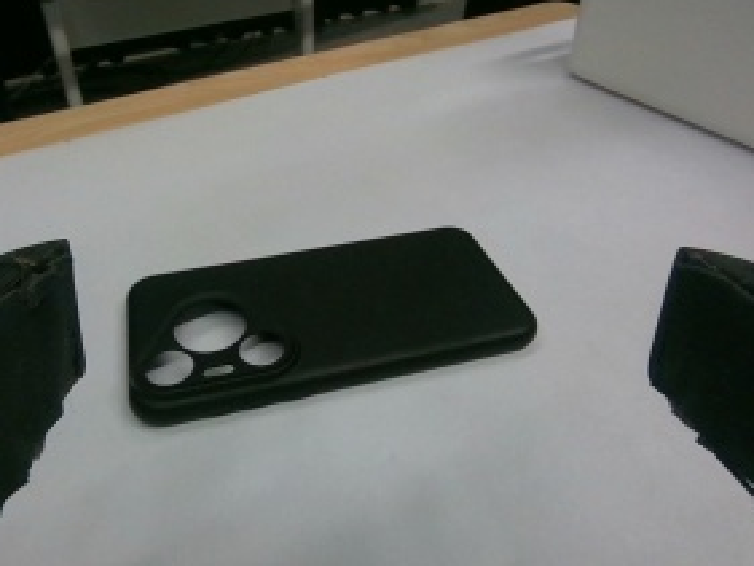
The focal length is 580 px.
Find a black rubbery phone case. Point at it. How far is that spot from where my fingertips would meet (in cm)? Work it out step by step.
Where the fingertips would meet: pixel (360, 283), depth ≈ 11.4 cm
Black rubbery phone case: pixel (395, 304), depth ≈ 24.6 cm
Forward = object depth − fingertip depth = 24.6 − 11.4 = 13.2 cm
Right of the fingertips ≈ 2.6 cm
Down from the fingertips ≈ 1.8 cm
Total distance = √(forward² + right² + down²) = √(13.2² + 2.6² + 1.8²) = 13.6 cm
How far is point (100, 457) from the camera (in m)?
0.201
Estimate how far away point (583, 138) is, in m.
0.382
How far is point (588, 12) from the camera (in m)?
0.425
